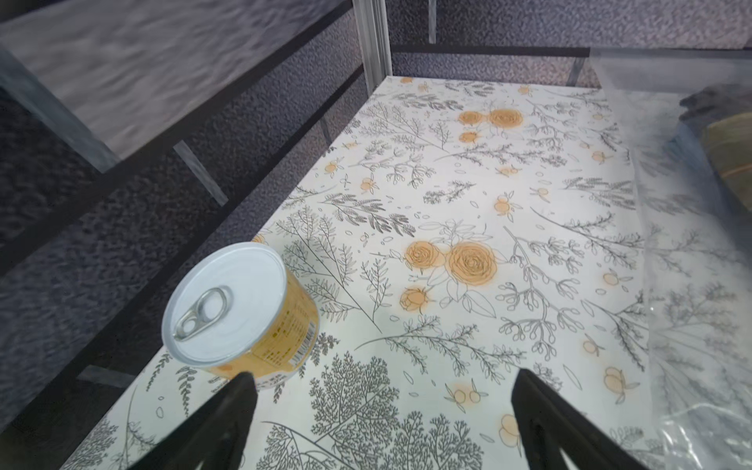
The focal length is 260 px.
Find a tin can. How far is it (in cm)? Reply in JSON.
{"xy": [232, 310], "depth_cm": 15.4}
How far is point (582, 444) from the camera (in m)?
0.064
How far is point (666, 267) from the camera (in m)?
0.192
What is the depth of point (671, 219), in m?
0.213
